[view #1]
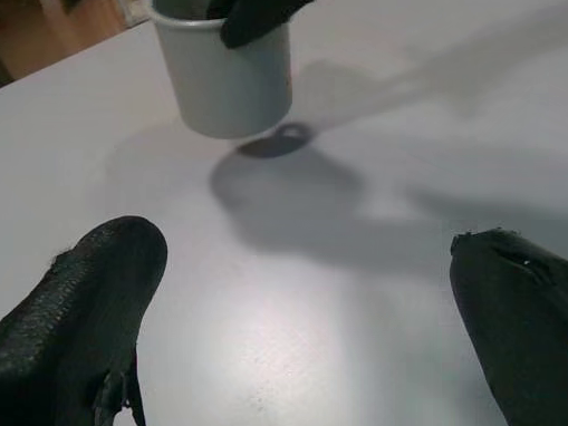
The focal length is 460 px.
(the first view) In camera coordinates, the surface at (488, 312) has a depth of 8.7 cm.
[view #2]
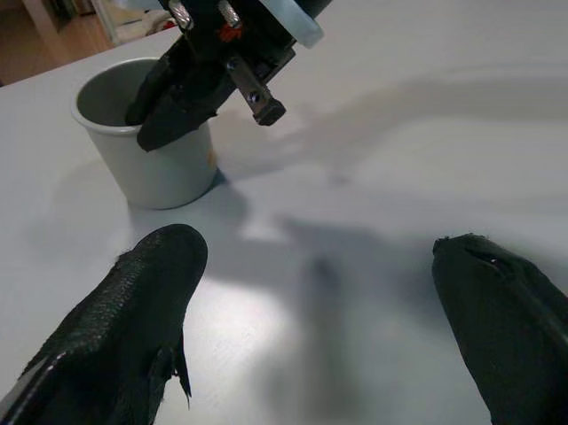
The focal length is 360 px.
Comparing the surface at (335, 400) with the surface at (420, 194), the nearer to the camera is the surface at (335, 400).
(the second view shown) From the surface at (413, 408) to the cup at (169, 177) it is 20.3 cm.
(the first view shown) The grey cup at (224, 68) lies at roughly 27.3 cm from the camera.
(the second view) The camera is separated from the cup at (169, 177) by 24.9 cm.
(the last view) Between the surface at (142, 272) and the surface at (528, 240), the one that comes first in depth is the surface at (142, 272).
